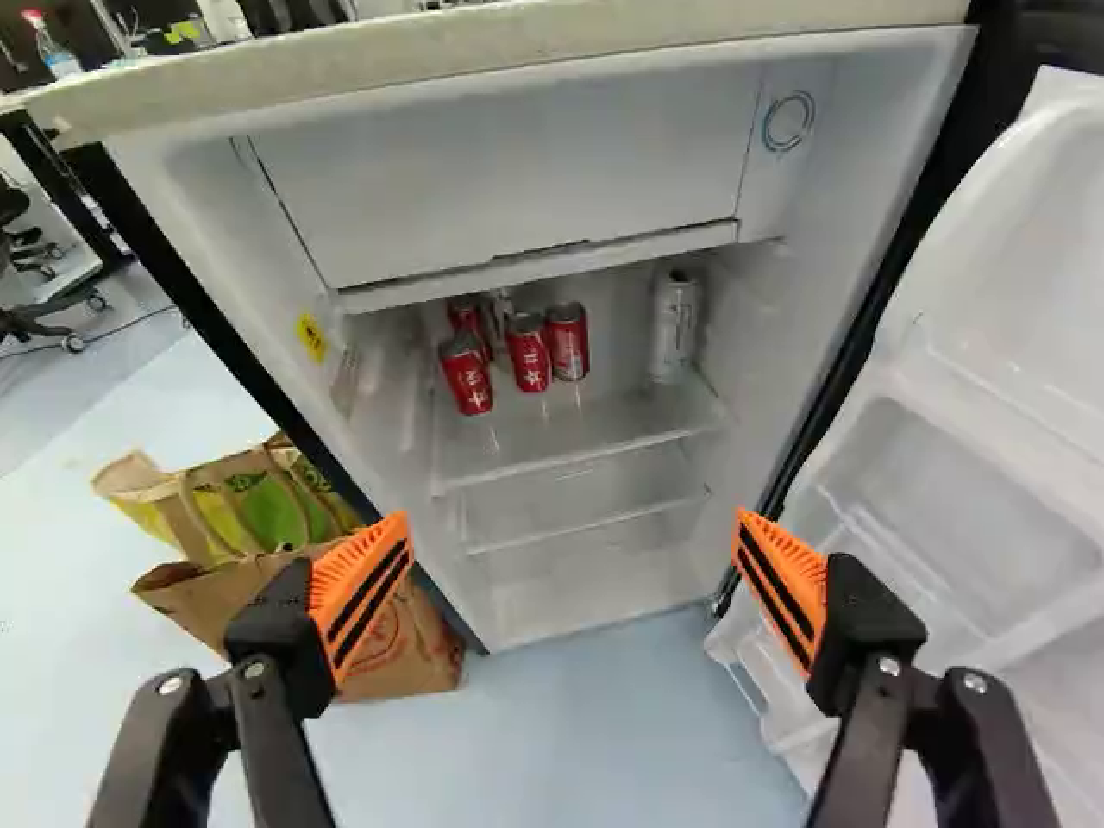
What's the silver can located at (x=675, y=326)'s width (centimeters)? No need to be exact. I'd put it at 5 cm.
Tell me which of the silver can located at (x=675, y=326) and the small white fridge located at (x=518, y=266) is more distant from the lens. Probably the silver can.
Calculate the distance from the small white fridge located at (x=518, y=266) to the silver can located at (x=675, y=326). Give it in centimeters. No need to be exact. About 25 cm, straight-line.
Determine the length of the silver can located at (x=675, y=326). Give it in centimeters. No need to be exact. Probably 15 cm.
